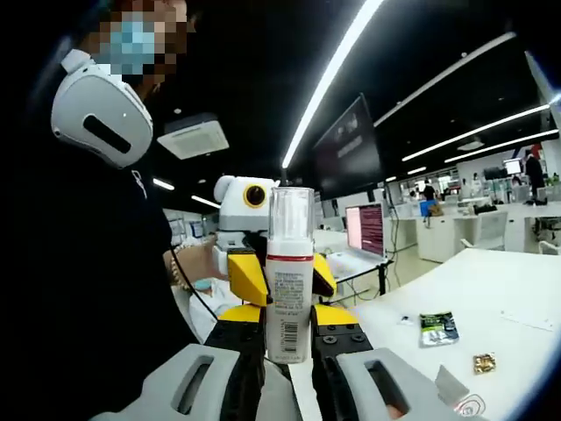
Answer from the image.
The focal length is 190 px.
Operator: How much is the width of the bottle at (289,265), in mm? Number only.
Robot: 26
